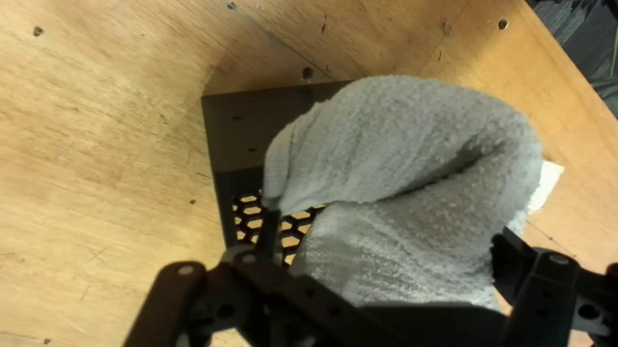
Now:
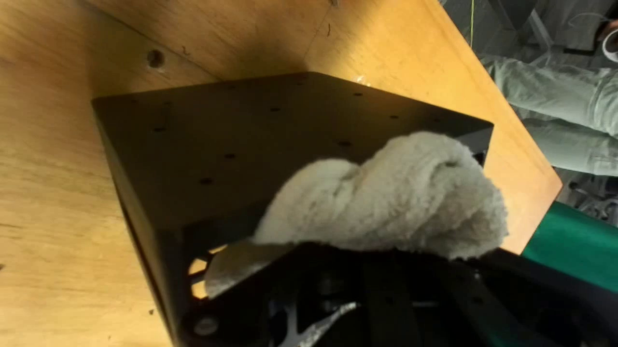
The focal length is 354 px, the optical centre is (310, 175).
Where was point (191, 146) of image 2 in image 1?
hidden
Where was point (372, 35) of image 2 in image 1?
[479, 61]
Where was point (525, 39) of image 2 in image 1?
out of view
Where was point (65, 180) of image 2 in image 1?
hidden
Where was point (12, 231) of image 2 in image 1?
[204, 180]
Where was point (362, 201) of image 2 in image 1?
moved
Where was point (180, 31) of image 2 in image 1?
[326, 55]
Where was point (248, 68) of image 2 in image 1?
hidden
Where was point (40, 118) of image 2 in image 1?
hidden
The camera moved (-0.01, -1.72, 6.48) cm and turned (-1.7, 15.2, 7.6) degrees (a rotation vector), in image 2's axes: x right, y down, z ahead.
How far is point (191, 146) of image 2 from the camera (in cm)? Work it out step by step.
Match in image 1: hidden, so can't triangulate
Depth ≈ 12.7 cm
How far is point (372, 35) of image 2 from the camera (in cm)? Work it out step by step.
Match in image 1: (479, 61)
Lens distortion: small
Corrected for the turn = (479, 61) rotated by (1.7, -15.2, -7.6) degrees = (360, 45)
Shift in x = 360 − 372 = -12 px
Pixels from centre = 360 − 310 = 50 px
Depth = (focal length × move right − pixels from centre × move ahead) / shift = (354 × (-0.01) − 50 × 6.48) / (-12) = (-3.54 − 324) / (-12) = -327.54 / (-12) = 27.3 cm
